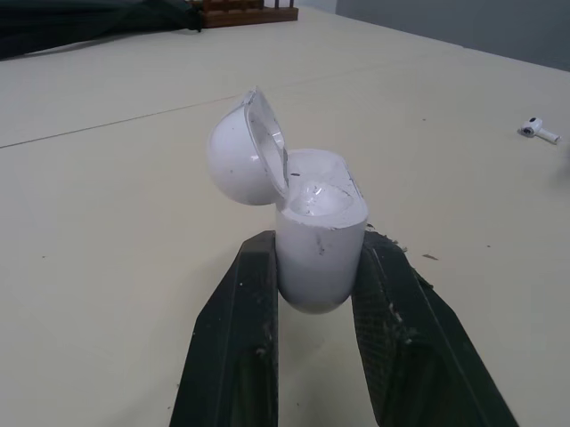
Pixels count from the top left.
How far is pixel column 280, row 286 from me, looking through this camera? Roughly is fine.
8cm
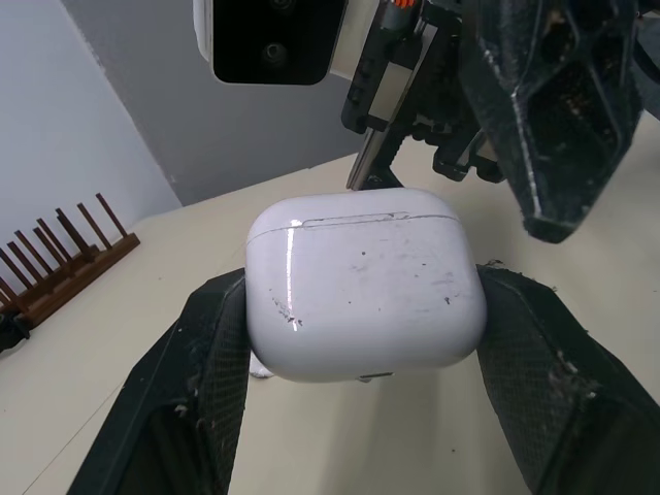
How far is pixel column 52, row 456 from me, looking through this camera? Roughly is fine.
25cm
